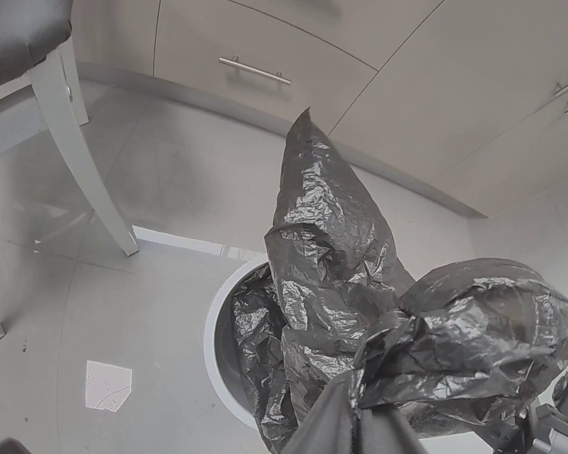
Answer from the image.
In the depth comparison of the surface at (507, 184) and the surface at (189, 333), the closer one is the surface at (189, 333).
The distance from the camera to the surface at (205, 143) comes out to 643 mm.
The range from the camera to the surface at (351, 80) is 483 mm.
As the crow flies, the surface at (472, 217) to the surface at (189, 333) is 1151 mm.
Measured from the camera, the surface at (353, 60) is 441 mm away.
The nearer to the camera, of the surface at (124, 195) and the surface at (472, 217), is the surface at (124, 195).
The estimated distance from the surface at (351, 80) to the surface at (205, 143) is 386 mm.
